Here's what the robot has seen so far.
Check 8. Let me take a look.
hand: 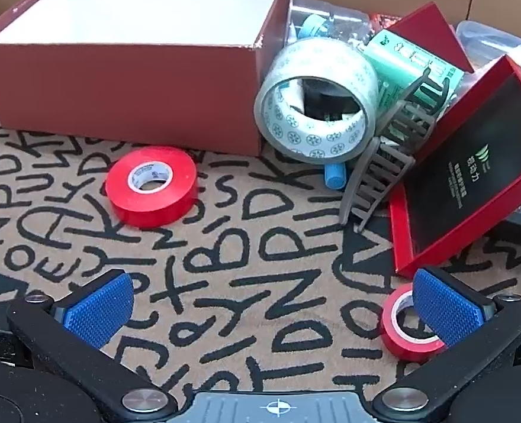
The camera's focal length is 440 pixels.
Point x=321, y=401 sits 64 millimeters from the camera.
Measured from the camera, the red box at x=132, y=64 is 323 millimeters away.
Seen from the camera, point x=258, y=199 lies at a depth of 348 millimeters.
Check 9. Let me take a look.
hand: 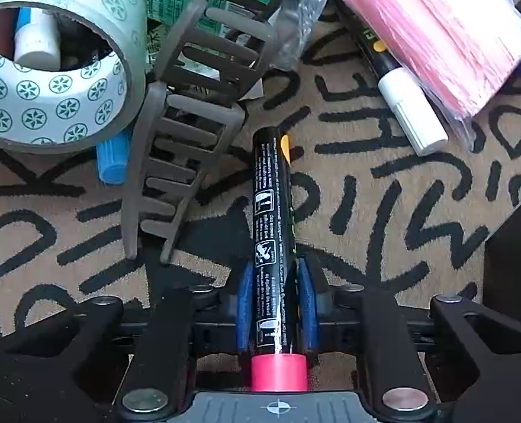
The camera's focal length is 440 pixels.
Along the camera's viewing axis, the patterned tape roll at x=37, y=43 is 205 millimeters out.
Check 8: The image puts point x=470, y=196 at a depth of 264 millimeters.
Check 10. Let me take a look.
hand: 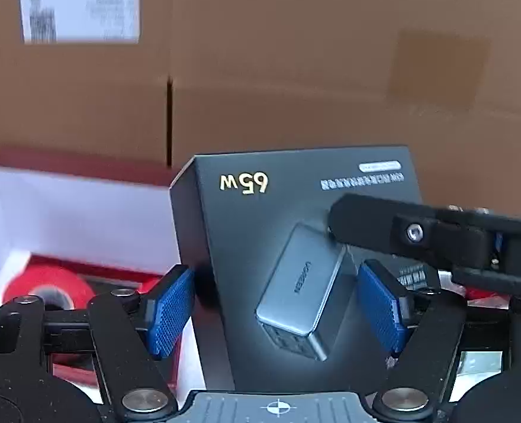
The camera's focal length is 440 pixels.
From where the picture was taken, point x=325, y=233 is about 149 millimeters away.
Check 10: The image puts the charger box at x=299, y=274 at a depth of 142 millimeters.
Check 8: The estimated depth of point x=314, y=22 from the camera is 350 millimeters.
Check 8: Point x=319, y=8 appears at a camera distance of 374 millimeters.
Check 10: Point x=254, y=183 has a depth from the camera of 146 millimeters.
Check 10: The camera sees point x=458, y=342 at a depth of 81 millimeters.
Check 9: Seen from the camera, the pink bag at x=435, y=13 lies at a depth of 187 millimeters.
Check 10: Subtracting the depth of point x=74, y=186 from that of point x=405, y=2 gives -75 millimeters.
